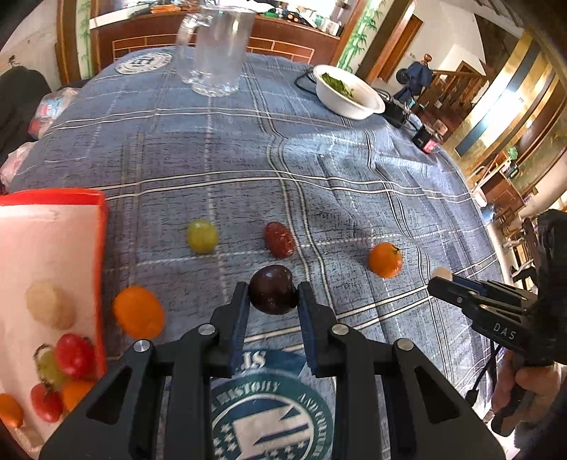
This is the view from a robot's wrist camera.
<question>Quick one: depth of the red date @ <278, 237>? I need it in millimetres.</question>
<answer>roughly 174 millimetres</answer>
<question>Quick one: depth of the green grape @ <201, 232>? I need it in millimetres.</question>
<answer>roughly 156 millimetres</answer>
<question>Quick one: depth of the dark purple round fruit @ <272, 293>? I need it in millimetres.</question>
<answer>roughly 109 millimetres</answer>
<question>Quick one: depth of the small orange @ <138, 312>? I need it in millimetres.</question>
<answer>roughly 108 millimetres</answer>
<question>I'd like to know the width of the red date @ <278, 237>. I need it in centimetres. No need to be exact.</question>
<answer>roughly 2 centimetres</answer>
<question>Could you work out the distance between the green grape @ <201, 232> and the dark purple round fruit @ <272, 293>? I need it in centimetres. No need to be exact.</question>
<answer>roughly 8 centimetres</answer>
